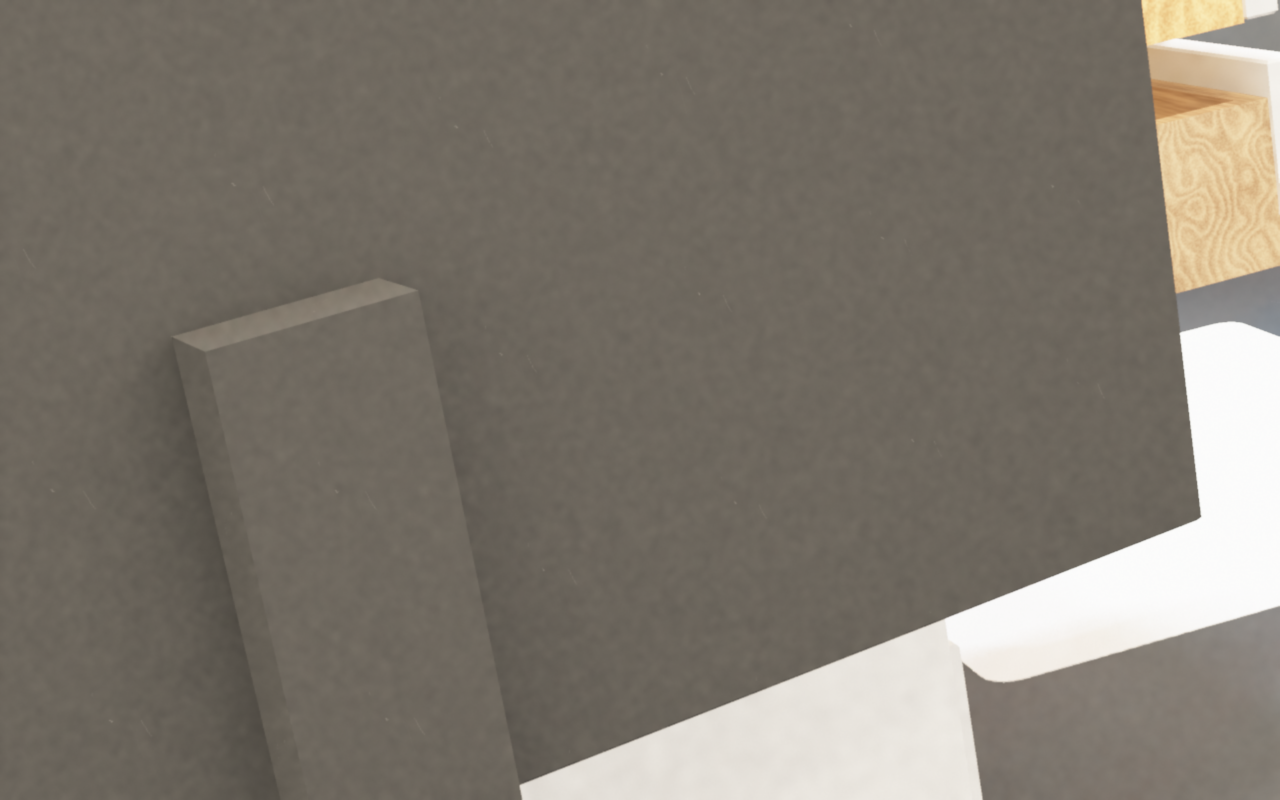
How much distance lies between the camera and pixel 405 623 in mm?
600

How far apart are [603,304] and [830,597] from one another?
115 mm

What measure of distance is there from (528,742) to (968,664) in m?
0.400

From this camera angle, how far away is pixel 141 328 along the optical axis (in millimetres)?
583

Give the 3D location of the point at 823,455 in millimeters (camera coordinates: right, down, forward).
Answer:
(52, 16, 683)

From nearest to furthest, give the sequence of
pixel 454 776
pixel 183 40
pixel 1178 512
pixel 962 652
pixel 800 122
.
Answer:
1. pixel 183 40
2. pixel 454 776
3. pixel 800 122
4. pixel 1178 512
5. pixel 962 652

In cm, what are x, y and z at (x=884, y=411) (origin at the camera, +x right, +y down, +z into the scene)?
(7.0, 0.3, 69.1)

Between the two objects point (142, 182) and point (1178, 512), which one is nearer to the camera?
point (142, 182)

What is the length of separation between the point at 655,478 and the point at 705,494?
17 millimetres

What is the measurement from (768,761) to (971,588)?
0.111 m

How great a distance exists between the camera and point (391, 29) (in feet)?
1.971

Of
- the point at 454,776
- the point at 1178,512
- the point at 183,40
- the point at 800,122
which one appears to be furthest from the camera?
the point at 1178,512

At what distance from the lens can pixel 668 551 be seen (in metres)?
0.664

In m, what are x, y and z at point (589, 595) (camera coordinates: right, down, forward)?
(-0.014, 0.053, 0.654)

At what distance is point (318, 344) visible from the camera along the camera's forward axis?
22.70 inches

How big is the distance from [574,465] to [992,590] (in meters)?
0.148

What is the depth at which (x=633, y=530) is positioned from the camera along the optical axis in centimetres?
65.8

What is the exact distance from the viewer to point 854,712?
79.6 centimetres

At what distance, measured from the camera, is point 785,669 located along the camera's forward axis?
0.689m

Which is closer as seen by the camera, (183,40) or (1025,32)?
(183,40)

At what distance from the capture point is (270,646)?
23.07 inches

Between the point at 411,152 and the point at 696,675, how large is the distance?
0.559 ft
